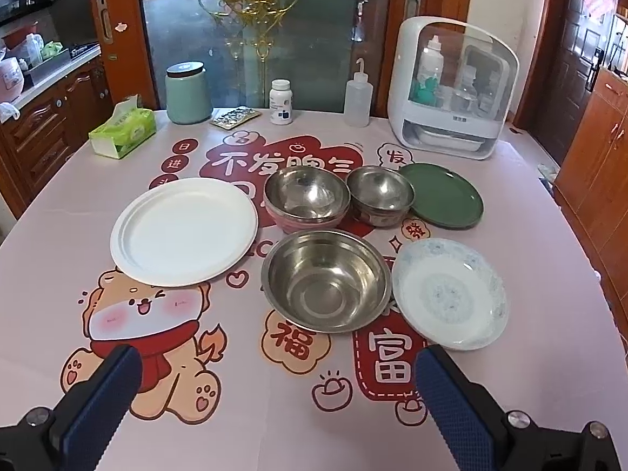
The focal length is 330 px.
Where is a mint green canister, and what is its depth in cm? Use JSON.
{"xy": [188, 93], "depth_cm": 68.8}
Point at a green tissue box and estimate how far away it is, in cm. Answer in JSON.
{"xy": [123, 134], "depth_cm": 63.1}
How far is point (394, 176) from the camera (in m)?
0.506
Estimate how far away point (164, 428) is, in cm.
30.8
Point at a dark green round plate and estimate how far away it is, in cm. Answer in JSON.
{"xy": [445, 196], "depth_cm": 55.1}
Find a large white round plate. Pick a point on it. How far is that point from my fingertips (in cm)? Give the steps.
Where the fingertips would meet: pixel (273, 340), depth ≈ 13.1 cm
Large white round plate: pixel (185, 231), depth ≈ 50.0 cm
Ahead = object depth - fingertip depth = 50.0 - 13.1 = 36.9 cm
Right of the fingertips ≈ -13.7 cm
Down from the fingertips ≈ -7.0 cm
Straight-line distance = √(ahead² + right² + down²) = √(36.9² + (-13.7)² + (-7.0)²) = 40.0 cm
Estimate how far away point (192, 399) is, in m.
0.332
